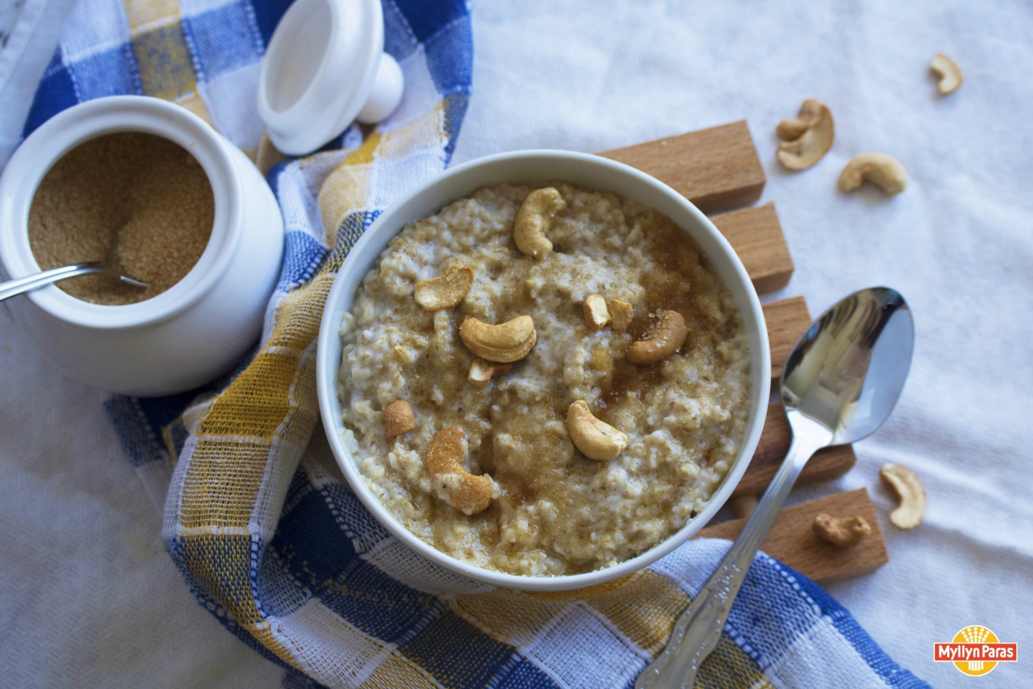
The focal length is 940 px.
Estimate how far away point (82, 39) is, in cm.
37.9
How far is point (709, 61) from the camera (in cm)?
41.2
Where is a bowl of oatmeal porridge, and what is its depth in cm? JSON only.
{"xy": [543, 371], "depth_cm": 29.4}
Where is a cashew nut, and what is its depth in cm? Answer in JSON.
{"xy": [457, 473], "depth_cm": 28.0}
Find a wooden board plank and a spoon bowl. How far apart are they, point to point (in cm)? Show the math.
Wooden board plank: pixel (814, 548), depth ~ 35.2 cm
Spoon bowl: pixel (850, 366), depth ~ 34.6 cm
Difference in the image plane ~ 6.9 cm
Depth difference = 35.2 - 34.6 = 0.6 cm
Total distance = sqrt(difference in the image plane**2 + depth difference**2) = sqrt(6.9**2 + 0.6**2) = 6.9 cm
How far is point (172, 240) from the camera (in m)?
0.331
